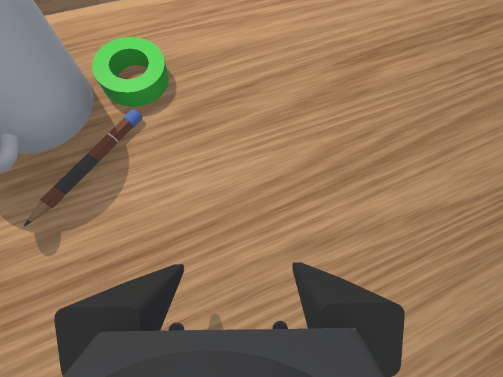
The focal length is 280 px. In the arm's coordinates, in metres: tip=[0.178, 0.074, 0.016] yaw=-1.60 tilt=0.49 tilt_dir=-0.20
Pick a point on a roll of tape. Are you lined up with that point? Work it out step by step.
Roll of tape: pixel (127, 57)
Where the gripper would land: (235, 271)
Error right in the picture ≈ -0.097 m
Error up in the picture ≈ 0.181 m
Picture right, in the arm's axes = (cos(yaw), sin(yaw)) = (cos(-1.60), sin(-1.60)) = (-0.029, -1.000)
Picture up, in the arm's axes = (-sin(yaw), cos(yaw)) = (1.000, -0.029)
Move = error right * picture right + error up * picture up = -0.097 * (-0.029, -1.000) + 0.181 * (1.000, -0.029) = (0.184, 0.092) m
Goal = tip + move = (0.178, 0.074) + (0.184, 0.092) = (0.362, 0.166) m
Distance to move = sqrt(0.184^2 + 0.092^2) = 0.206 m
Lined up (within 0.02 m)? 0.206 >= 0.02, so no
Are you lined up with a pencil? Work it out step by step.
Pencil: pixel (84, 165)
Where the gripper would land: (235, 271)
Error right in the picture ≈ -0.114 m
Error up in the picture ≈ 0.077 m
Picture right, in the arm's axes = (cos(yaw), sin(yaw)) = (cos(-1.60), sin(-1.60)) = (-0.029, -1.000)
Picture up, in the arm's axes = (-sin(yaw), cos(yaw)) = (1.000, -0.029)
Move = error right * picture right + error up * picture up = -0.114 * (-0.029, -1.000) + 0.077 * (1.000, -0.029) = (0.080, 0.112) m
Goal = tip + move = (0.178, 0.074) + (0.080, 0.112) = (0.258, 0.186) m
Distance to move = sqrt(0.080^2 + 0.112^2) = 0.138 m
Lined up (within 0.02 m)? 0.138 >= 0.02, so no
